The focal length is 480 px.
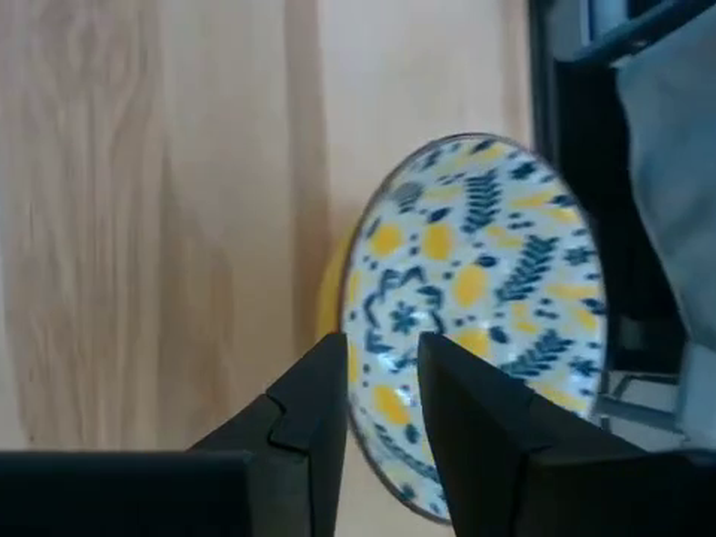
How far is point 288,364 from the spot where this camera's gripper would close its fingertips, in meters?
0.07

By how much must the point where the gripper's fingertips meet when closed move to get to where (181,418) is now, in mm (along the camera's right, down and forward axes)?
(-62, 27, 41)

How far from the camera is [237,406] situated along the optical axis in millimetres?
161

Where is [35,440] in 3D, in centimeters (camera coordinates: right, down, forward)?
(-8.9, 4.7, 12.8)

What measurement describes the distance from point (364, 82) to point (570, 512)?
0.18 metres

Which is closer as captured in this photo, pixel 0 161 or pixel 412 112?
pixel 0 161

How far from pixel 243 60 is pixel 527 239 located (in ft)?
0.40

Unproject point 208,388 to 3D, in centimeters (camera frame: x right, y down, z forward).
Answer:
(-4.9, 3.9, 15.6)

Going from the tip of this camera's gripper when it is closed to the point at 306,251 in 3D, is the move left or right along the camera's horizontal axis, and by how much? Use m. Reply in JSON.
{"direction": "left", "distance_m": 0.025}

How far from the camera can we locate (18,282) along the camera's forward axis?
0.418ft

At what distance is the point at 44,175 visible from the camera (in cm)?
13.1

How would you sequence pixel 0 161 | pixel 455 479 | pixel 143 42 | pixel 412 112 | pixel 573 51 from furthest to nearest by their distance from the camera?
1. pixel 573 51
2. pixel 412 112
3. pixel 143 42
4. pixel 0 161
5. pixel 455 479

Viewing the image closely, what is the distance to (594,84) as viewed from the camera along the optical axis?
28.8 cm

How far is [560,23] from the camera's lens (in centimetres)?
27.1

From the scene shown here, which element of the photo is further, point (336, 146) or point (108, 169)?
point (336, 146)

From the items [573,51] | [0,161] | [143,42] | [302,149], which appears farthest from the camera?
[573,51]

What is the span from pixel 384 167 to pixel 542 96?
118 millimetres

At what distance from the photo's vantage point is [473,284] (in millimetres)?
198

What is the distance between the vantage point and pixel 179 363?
0.495 ft

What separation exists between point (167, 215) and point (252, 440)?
0.11 meters

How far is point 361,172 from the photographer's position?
7.59 inches

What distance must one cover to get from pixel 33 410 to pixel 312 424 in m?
0.11

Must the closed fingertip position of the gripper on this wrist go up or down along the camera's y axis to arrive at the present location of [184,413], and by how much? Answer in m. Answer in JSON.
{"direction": "down", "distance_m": 0.026}

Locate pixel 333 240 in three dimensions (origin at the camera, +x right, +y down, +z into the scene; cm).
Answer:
(-1.0, -1.0, 18.5)

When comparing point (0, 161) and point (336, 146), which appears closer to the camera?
point (0, 161)

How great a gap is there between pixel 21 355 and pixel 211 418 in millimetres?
58

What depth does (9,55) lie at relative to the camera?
128mm
